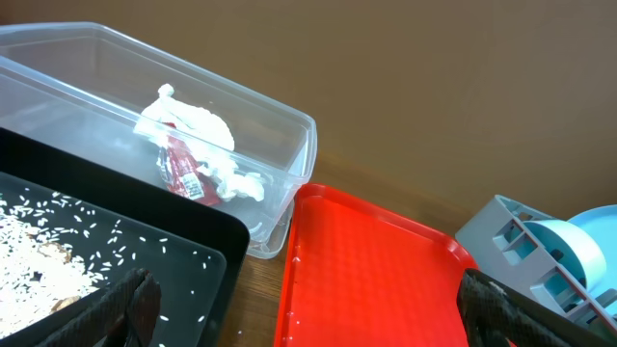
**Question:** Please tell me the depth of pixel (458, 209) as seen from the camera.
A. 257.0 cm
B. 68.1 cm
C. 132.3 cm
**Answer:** B

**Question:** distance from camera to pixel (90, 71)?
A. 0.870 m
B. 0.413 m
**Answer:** B

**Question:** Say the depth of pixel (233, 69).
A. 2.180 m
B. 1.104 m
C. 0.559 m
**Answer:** C

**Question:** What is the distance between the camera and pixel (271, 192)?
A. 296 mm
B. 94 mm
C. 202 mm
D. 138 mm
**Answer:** A

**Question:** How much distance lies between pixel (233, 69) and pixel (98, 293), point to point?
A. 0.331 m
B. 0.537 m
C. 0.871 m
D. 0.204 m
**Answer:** B

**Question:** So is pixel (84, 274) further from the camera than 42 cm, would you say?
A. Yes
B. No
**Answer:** B

